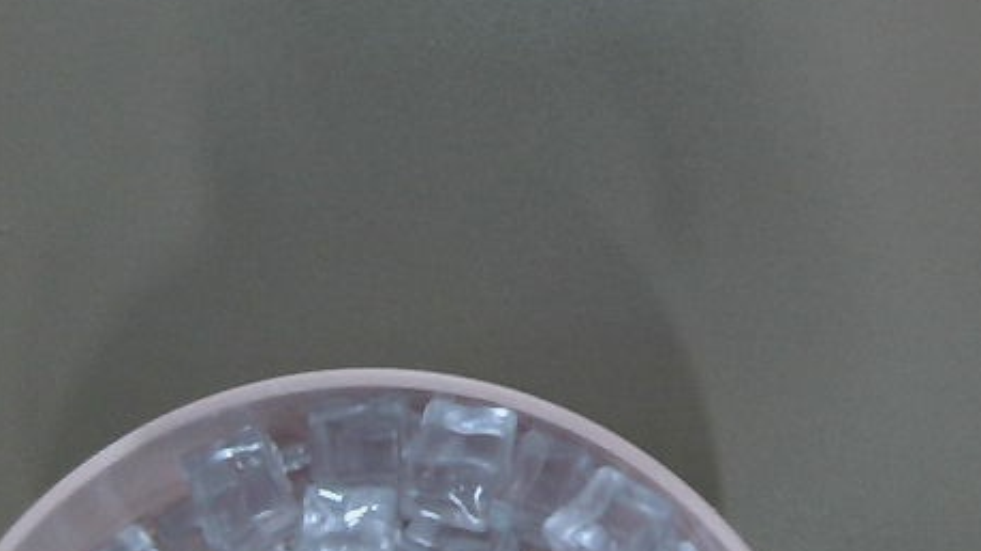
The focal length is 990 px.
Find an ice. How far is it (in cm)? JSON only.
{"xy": [242, 494], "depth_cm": 23.9}
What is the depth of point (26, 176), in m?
0.301
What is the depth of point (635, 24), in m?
0.298
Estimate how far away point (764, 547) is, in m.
0.298
